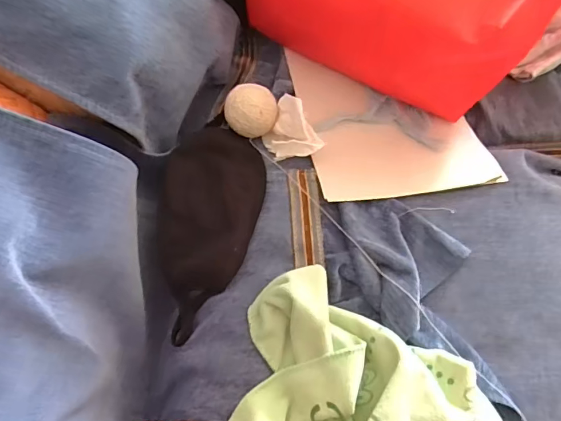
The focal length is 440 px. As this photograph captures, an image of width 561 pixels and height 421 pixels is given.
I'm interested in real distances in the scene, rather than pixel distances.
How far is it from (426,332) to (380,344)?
5.2cm

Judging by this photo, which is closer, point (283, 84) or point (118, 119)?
point (118, 119)

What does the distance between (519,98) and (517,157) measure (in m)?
0.10

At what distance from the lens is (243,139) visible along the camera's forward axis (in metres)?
0.48

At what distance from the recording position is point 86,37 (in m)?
0.41

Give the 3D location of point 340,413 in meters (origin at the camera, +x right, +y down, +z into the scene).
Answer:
(0.046, 0.154, 0.334)

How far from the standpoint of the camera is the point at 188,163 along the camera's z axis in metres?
0.44

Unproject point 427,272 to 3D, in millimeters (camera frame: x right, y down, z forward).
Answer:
(137, 58, 407)

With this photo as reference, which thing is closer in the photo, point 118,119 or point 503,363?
point 503,363

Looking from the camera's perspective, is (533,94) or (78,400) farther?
(533,94)

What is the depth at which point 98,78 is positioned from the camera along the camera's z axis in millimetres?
410

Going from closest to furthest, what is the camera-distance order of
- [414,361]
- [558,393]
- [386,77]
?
[414,361] < [558,393] < [386,77]

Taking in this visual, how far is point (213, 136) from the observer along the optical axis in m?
0.46

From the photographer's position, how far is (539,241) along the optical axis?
0.43m

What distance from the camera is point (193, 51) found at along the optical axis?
0.47 metres

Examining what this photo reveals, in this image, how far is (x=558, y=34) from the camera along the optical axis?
1.705 feet

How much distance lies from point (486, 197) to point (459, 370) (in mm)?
184

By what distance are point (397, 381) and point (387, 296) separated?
0.08 meters

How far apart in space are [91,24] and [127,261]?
22.5 cm

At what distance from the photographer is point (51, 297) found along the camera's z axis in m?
0.36

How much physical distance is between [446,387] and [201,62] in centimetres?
39.3

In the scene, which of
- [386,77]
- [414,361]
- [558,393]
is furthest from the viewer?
[386,77]

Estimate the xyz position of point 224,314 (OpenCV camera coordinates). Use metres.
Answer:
(-0.051, 0.094, 0.398)
